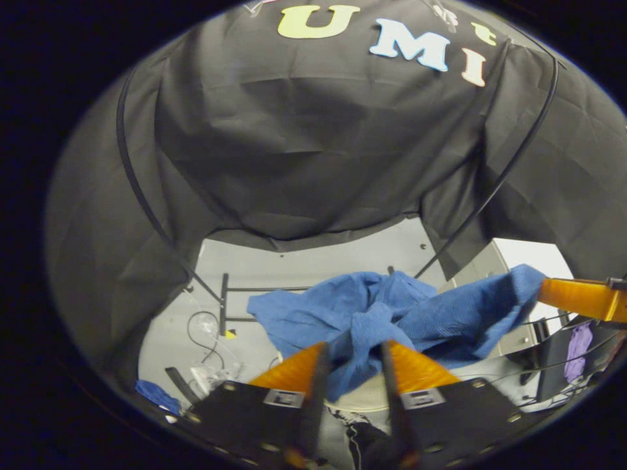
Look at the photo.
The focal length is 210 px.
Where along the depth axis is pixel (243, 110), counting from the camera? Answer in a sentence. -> In this image, the depth of pixel (243, 110) is roughly 59.7 cm.
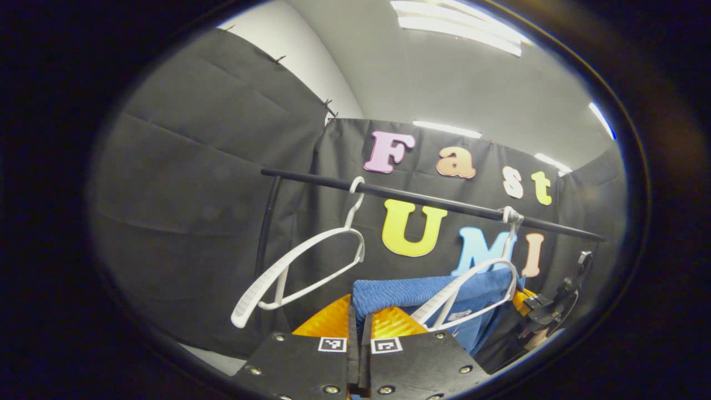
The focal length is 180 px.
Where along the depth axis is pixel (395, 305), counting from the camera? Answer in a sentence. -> In this image, the depth of pixel (395, 305) is roughly 10.5 cm.
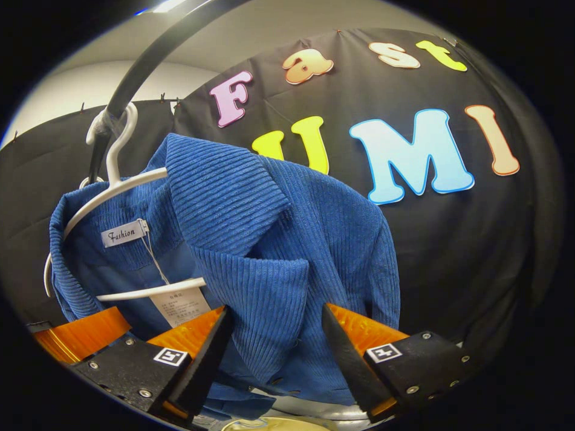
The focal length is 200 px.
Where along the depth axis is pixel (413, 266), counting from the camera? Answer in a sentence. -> In this image, the depth of pixel (413, 266) is roughly 51.6 cm.
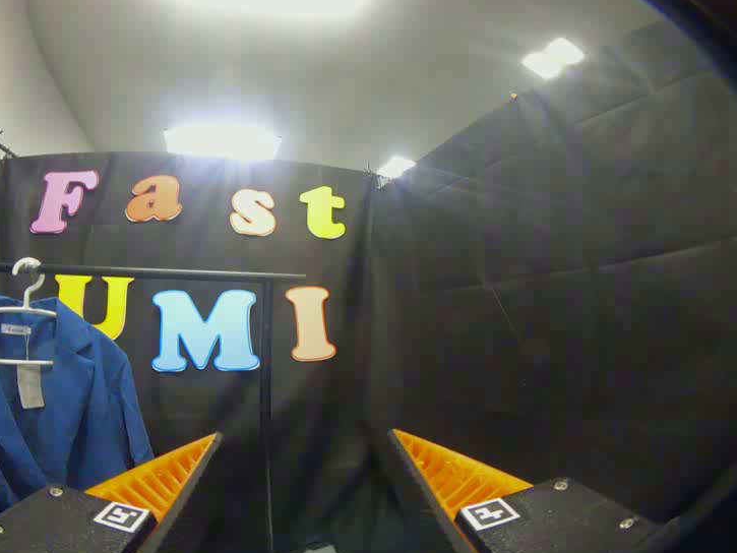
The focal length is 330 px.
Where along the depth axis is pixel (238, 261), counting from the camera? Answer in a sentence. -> In this image, the depth of pixel (238, 261) is roughly 107.9 cm.
